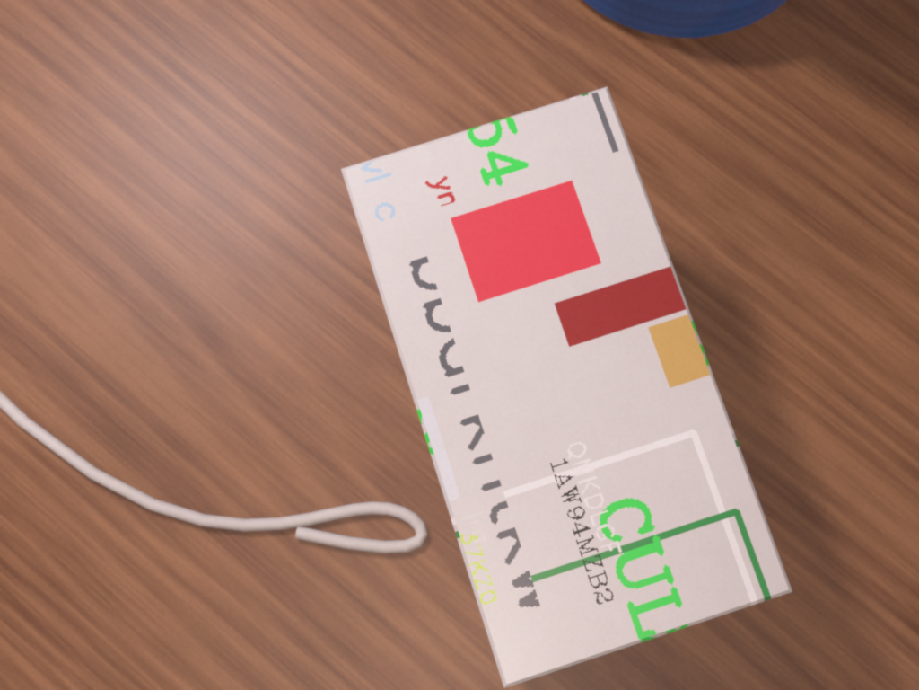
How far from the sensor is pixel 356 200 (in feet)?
0.758

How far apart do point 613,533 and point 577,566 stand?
0.011 meters

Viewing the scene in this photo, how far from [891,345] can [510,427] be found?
0.482 feet

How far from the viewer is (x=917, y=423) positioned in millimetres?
297

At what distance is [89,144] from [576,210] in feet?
0.566

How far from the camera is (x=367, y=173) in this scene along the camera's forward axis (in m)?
0.232

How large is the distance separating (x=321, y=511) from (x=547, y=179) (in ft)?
0.407

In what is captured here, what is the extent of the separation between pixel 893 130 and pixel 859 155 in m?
0.014

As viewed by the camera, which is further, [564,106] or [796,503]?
[796,503]

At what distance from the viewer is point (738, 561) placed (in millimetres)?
217

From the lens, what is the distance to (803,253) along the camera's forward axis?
12.05 inches

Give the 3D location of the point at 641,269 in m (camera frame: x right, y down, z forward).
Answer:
(0.043, -0.018, 0.228)

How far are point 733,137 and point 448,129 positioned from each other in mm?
92

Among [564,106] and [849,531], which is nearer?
[564,106]

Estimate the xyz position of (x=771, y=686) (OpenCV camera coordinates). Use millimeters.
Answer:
(92, 100, 285)

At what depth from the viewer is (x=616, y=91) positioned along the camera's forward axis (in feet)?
1.034

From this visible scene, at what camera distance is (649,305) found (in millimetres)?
227

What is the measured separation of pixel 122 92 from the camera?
1.038ft

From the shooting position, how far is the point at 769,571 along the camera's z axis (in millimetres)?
217

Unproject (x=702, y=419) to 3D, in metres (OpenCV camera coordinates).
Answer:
(0.056, 0.017, 0.222)
